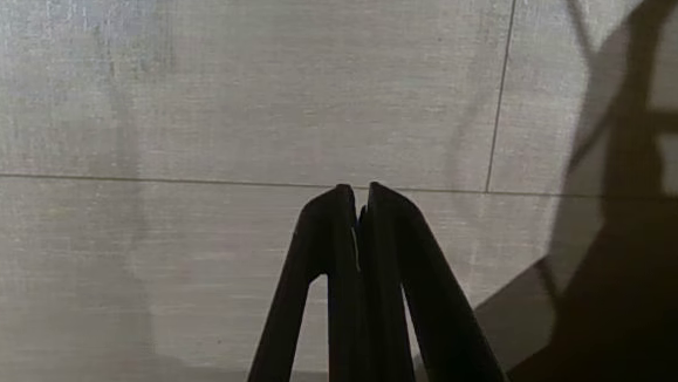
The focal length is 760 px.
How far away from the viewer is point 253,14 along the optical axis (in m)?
0.42

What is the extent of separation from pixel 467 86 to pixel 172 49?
16.4 centimetres

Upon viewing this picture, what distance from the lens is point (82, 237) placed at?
456 millimetres

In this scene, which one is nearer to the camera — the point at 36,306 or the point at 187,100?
the point at 187,100

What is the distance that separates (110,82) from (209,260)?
0.396 ft

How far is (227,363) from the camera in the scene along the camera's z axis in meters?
0.49

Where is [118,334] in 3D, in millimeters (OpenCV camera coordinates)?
(-142, 92, 480)

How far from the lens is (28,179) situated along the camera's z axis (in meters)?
0.44

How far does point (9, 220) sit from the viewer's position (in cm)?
45.0

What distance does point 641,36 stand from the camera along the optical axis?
1.409 ft

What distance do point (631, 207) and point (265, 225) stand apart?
0.22 meters

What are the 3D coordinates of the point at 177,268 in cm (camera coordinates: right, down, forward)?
(-10.0, 4.8, 46.6)

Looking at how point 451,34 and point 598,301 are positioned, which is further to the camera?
point 598,301

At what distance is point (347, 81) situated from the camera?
0.43 m

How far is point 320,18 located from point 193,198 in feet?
0.42

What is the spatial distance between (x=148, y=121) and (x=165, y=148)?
0.02 m

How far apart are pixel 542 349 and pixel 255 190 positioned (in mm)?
213

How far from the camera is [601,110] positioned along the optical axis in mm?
443

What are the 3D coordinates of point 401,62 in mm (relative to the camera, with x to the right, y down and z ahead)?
(34, -70, 429)

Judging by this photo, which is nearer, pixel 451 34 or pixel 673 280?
pixel 451 34

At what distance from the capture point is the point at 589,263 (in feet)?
1.56
